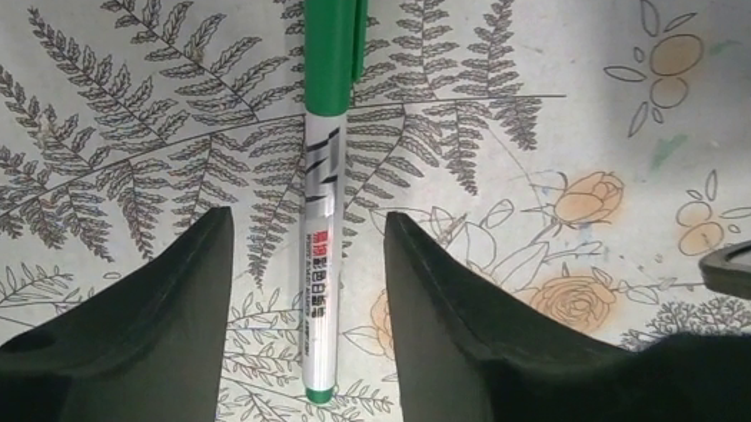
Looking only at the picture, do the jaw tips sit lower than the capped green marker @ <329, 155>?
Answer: yes
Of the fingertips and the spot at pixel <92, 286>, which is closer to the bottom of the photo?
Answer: the spot at pixel <92, 286>
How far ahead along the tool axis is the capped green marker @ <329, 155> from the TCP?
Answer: 1.7 cm
